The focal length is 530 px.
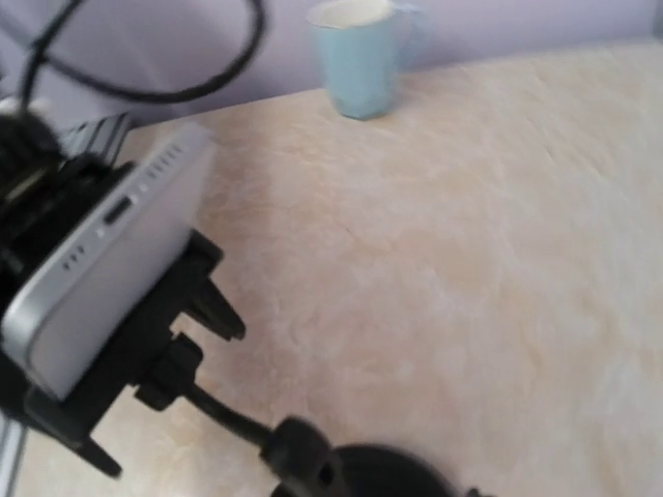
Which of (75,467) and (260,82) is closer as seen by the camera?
(75,467)

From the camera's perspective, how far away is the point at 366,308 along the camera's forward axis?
14.69 inches

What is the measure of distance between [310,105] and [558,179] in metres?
0.290

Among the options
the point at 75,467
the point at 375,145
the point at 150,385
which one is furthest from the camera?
the point at 375,145

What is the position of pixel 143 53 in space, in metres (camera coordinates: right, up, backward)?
(-0.228, 0.244, -0.617)

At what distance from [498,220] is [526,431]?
0.180 m

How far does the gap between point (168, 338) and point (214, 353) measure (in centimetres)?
20.1

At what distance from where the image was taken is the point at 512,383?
310 mm

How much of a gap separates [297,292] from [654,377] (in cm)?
25.1

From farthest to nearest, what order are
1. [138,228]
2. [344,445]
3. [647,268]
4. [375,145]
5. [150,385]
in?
[375,145] > [647,268] > [344,445] > [150,385] > [138,228]

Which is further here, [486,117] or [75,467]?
[486,117]

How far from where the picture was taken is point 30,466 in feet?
1.071

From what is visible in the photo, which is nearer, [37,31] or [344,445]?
[344,445]

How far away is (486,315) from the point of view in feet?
1.146

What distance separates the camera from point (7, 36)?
1.900ft

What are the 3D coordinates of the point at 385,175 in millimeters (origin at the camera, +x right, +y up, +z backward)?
(54, 67, -476)

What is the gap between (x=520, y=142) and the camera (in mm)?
477

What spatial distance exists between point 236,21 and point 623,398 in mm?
557

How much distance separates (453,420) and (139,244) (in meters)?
0.236

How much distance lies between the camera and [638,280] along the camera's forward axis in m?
0.342

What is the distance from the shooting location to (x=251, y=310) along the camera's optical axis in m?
0.391

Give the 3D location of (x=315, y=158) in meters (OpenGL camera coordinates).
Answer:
(-0.011, 0.088, -0.513)

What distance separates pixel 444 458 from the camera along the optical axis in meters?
0.285
